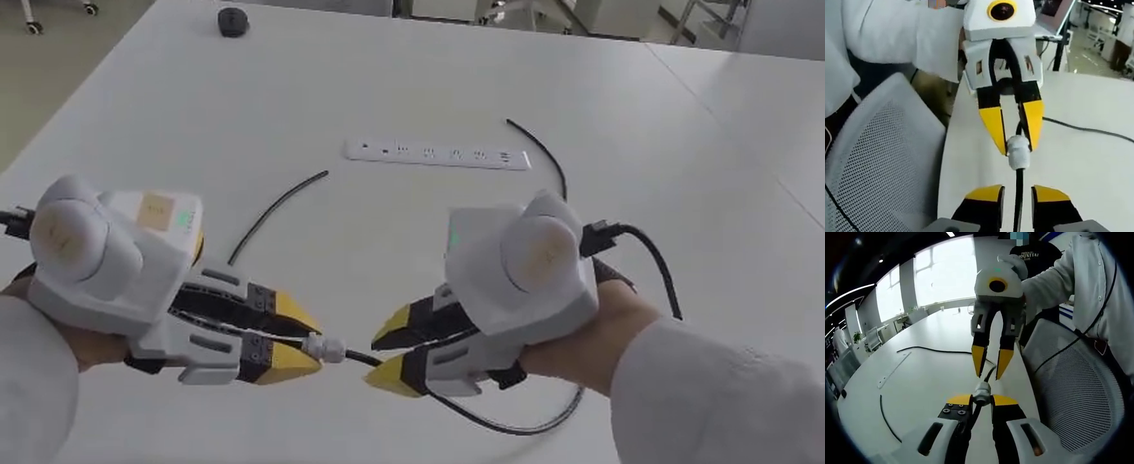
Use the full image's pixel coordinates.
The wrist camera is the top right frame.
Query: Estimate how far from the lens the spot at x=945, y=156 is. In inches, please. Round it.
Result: Roughly 11 in from the viewpoint.
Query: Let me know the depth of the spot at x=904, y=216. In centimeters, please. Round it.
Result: Estimated at 17 cm.
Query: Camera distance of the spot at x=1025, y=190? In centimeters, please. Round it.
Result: I'd say 22 cm.
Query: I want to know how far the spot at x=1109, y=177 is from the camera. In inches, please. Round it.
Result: Roughly 8 in.
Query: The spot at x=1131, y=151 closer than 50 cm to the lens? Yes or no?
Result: Yes
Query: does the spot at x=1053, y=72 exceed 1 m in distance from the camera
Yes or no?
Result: No
